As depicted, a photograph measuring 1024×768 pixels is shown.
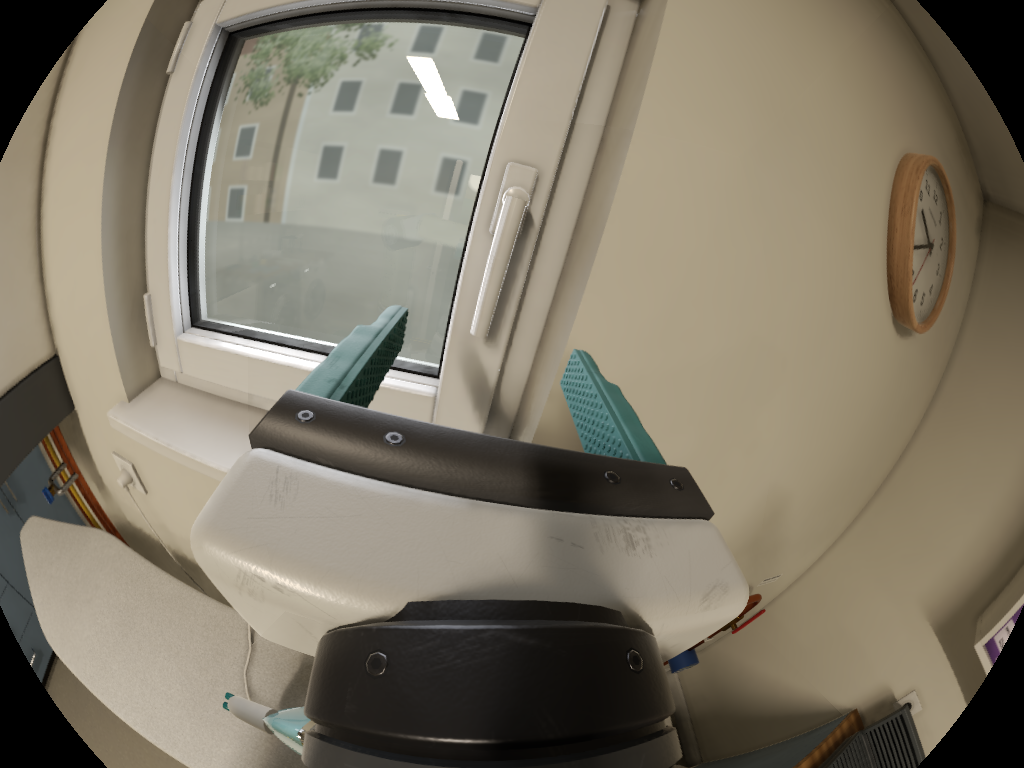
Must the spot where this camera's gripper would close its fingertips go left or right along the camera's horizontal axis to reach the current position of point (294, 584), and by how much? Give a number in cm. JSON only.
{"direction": "left", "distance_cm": 1.7}

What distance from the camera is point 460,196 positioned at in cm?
169.9

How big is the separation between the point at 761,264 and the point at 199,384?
2.422 ft

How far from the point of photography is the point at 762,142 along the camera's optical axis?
189 millimetres

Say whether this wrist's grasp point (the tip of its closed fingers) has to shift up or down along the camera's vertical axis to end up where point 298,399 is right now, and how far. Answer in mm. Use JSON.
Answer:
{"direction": "down", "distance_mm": 24}

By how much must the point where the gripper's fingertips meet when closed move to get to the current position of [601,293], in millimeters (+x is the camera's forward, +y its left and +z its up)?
(75, -86, 53)

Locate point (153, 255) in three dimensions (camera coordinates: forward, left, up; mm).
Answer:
(239, 480, 172)

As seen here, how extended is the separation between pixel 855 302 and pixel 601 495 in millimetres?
493

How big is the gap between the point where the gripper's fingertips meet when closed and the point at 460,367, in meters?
0.172

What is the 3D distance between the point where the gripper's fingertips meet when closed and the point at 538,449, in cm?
11.4

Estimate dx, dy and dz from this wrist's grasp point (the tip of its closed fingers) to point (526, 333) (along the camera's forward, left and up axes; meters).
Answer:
(0.178, -0.029, 0.035)

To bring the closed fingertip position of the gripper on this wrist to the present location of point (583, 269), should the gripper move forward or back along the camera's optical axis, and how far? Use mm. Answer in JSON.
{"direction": "forward", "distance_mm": 85}

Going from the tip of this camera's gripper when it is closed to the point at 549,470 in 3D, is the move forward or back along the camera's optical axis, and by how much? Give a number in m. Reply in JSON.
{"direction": "back", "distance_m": 0.112}

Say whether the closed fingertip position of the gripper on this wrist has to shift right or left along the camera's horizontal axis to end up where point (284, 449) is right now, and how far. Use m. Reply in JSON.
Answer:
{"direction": "left", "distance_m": 0.031}

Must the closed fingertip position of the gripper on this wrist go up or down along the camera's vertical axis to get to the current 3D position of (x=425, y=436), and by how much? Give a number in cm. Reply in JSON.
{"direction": "down", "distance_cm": 3.2}

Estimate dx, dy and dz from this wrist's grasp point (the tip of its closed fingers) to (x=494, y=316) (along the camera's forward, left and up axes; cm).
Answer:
(14.3, 0.4, 4.6)

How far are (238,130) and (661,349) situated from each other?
276.0 cm

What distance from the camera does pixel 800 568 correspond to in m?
0.685

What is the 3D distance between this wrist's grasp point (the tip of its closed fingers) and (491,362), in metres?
0.167

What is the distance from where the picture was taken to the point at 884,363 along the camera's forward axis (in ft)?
1.046
